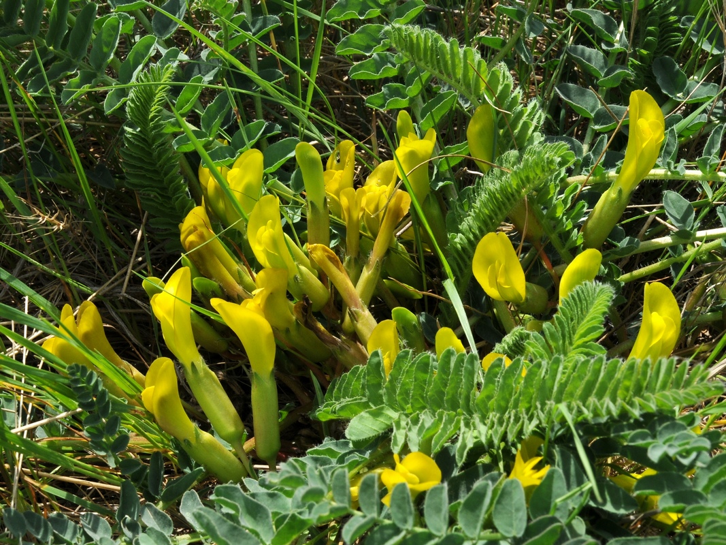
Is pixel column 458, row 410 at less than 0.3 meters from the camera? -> Yes
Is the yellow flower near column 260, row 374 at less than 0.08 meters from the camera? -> No
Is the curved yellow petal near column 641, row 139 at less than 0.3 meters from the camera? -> Yes
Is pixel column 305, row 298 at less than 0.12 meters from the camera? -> No
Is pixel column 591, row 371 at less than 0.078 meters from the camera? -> No
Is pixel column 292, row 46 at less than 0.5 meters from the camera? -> Yes
